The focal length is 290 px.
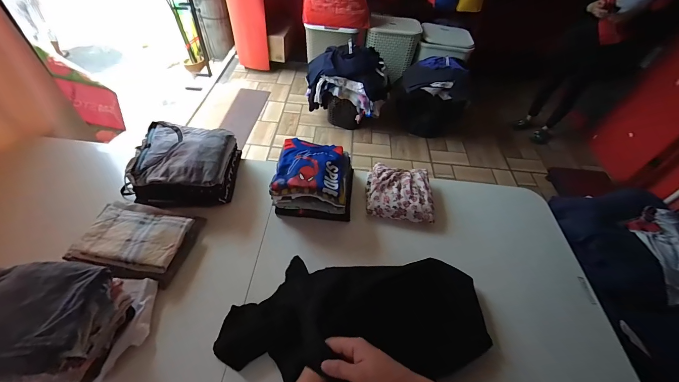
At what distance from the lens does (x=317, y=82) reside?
2025 millimetres

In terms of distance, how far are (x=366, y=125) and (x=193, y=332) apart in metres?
1.897

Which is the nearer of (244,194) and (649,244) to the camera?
(244,194)

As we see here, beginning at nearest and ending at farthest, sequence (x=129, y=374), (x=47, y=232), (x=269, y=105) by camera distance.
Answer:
(x=129, y=374), (x=47, y=232), (x=269, y=105)

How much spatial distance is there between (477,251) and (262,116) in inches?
76.95

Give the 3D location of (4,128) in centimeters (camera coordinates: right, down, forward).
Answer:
(-106.3, -19.8, 93.4)

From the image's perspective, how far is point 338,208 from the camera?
0.819 meters

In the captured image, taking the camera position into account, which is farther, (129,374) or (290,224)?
(290,224)

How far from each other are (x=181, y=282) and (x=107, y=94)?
114.1cm

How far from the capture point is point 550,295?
874 mm

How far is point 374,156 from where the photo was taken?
2.182 m

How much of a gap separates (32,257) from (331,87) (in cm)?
171.9

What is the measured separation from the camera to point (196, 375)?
0.648 metres

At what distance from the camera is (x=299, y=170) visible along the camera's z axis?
2.561 ft

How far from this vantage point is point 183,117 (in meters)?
2.398

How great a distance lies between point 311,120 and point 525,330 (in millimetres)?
1938

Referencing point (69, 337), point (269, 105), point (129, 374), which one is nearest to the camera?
point (69, 337)

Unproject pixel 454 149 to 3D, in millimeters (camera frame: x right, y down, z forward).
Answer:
(907, -329, 2324)

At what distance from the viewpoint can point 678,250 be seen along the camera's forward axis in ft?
3.734

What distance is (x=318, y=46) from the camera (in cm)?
233.3

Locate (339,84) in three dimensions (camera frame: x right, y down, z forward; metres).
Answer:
(-0.002, -0.725, 1.999)

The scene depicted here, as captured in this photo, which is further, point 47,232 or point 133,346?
point 47,232

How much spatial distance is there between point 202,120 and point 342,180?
1918mm
